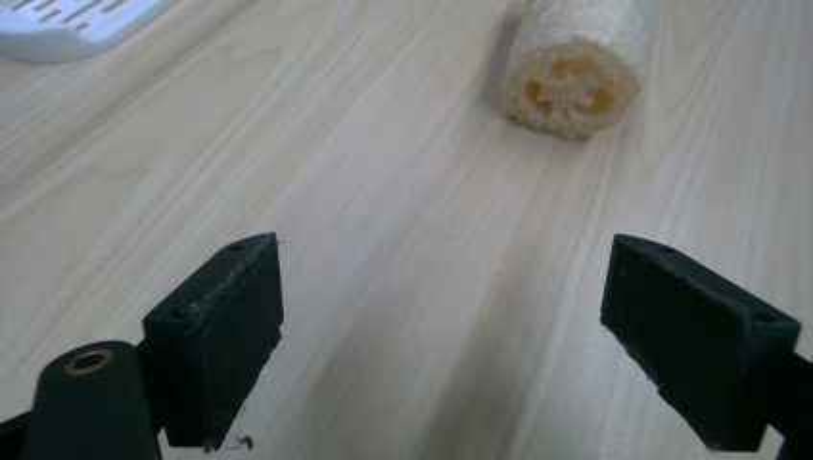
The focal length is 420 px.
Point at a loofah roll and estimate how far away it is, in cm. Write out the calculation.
Position in the image: (578, 64)
Edges: (509, 69), (643, 69)
Size in pixels = 643 - 509 = 134 px
Physical size ≈ 4.3 cm
Distance = focal length * physical size / size in pixels = 420 * 4.3 / 134 = 13.5 cm
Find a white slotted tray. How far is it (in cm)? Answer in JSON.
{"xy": [54, 31], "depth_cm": 17.2}
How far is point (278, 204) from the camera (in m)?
0.15
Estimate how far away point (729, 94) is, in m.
0.19
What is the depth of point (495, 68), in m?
0.19
